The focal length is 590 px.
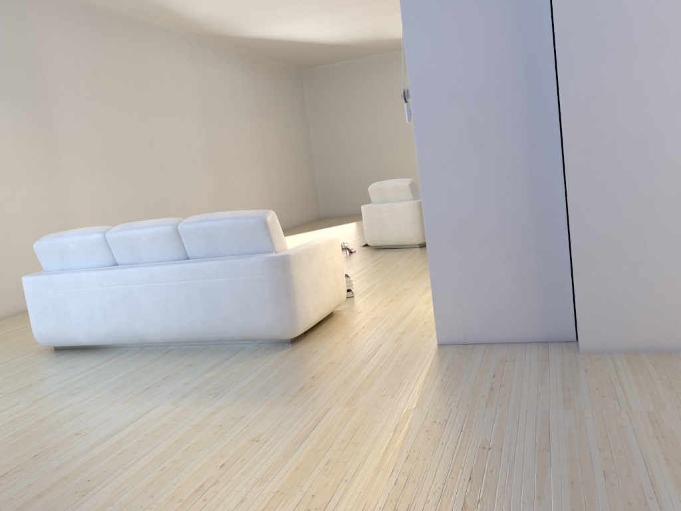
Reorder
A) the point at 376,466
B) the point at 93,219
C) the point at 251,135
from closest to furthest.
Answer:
the point at 376,466
the point at 93,219
the point at 251,135

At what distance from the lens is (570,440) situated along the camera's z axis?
2008 millimetres

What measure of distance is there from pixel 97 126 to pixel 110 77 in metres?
0.76

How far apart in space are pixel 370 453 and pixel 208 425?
2.65 ft

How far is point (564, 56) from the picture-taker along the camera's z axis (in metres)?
2.64

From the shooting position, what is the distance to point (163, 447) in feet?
7.81

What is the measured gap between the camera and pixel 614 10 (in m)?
2.55

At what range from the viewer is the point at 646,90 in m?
2.56

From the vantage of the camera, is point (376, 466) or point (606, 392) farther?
point (606, 392)

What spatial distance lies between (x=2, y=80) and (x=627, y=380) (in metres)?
6.49

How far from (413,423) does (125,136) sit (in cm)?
686

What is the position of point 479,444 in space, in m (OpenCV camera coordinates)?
(0.49, 0.66, 2.07)

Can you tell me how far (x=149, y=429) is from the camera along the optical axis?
8.49 feet

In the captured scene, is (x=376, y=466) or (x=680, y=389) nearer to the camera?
(x=376, y=466)

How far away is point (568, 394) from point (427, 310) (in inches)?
67.3

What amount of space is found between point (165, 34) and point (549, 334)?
7970 mm

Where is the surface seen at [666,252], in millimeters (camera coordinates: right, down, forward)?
(1456, -13, 2639)

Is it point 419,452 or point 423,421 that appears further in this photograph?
point 423,421

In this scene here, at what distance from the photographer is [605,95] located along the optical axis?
261 centimetres

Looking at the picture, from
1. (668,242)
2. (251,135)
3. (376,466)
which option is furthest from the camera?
(251,135)

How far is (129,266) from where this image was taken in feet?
12.9

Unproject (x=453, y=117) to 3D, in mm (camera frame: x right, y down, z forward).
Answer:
(578, -708, 3025)

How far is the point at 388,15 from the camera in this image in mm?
10125
